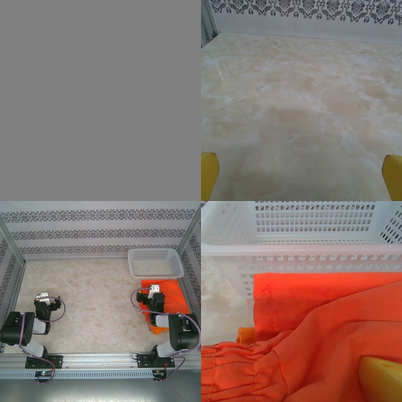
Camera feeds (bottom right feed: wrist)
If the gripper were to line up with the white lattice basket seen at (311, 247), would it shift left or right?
Should be right.

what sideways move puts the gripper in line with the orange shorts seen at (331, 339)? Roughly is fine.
It's 3 cm to the right.

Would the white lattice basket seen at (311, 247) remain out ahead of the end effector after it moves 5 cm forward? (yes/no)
Yes

